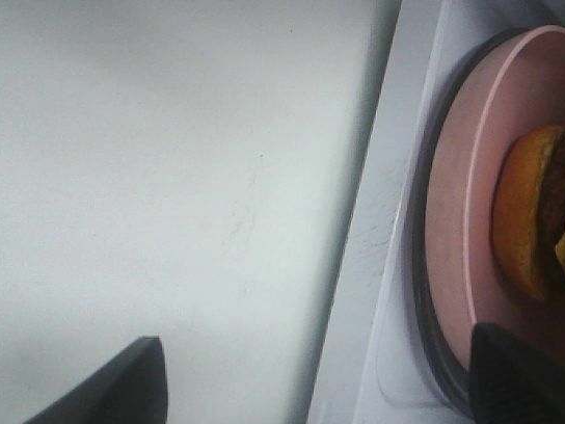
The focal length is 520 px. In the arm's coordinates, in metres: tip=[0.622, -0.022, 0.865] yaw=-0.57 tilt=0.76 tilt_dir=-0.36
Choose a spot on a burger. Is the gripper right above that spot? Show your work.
Burger: at (561, 222)
Going straight down, the gripper lands at: (109, 264)
Gap right in the picture ≈ 0.200 m
Gap up in the picture ≈ 0.003 m
Picture right, in the arm's axes = (cos(yaw), sin(yaw)) = (cos(-0.57), sin(-0.57)) = (0.842, -0.540)
Picture up, in the arm's axes = (-sin(yaw), cos(yaw)) = (0.540, 0.842)
Move = gap right * picture right + gap up * picture up = 0.200 * (0.842, -0.540) + 0.003 * (0.540, 0.842) = (0.170, -0.105) m
New position = tip + move = (0.622, -0.022) + (0.170, -0.105) = (0.792, -0.127) m
Length of the move = sqrt(0.170^2 + (-0.105)^2) = 0.200 m
Lined up (within 0.02 m)? 0.200 >= 0.02, so no
